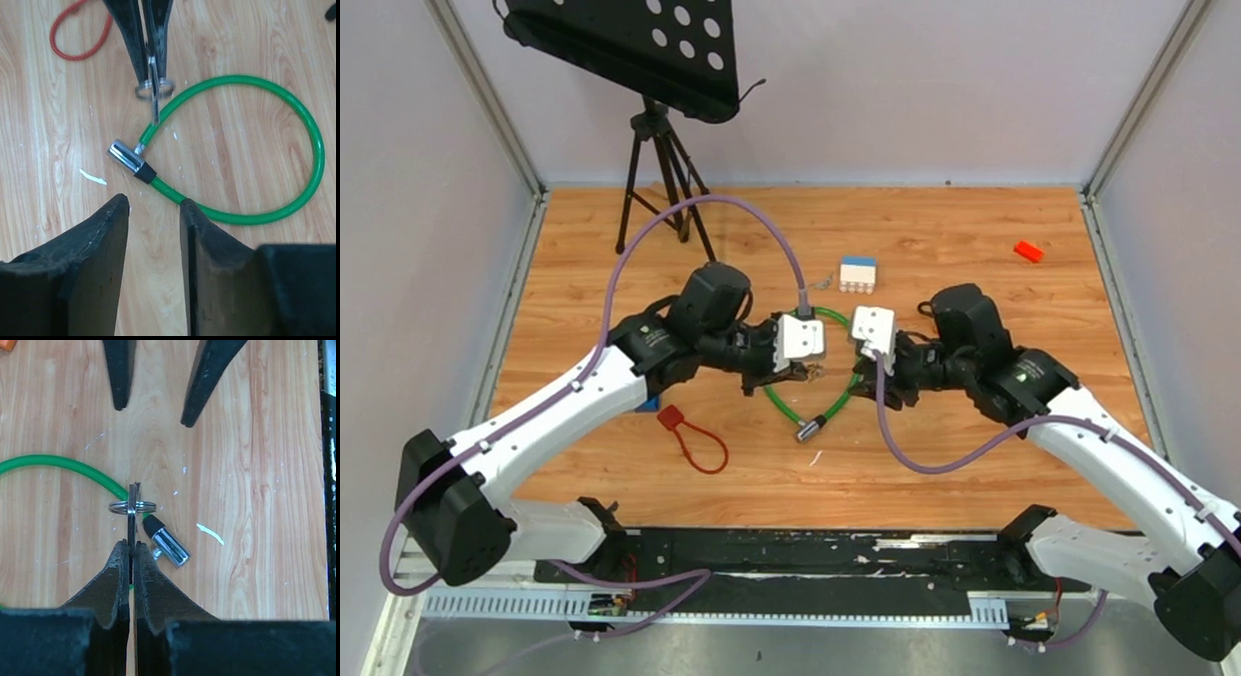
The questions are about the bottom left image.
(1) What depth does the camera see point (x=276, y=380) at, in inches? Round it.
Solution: Roughly 14 in from the viewpoint.
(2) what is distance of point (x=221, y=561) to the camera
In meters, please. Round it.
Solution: About 0.33 m from the camera.
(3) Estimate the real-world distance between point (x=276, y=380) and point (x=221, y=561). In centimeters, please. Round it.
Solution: Roughly 20 cm in a straight line.
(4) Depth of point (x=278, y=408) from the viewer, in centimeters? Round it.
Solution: Depth: 35 cm.
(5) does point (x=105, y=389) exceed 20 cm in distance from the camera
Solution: yep
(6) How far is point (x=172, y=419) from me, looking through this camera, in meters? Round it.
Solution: Somewhere near 0.35 m.
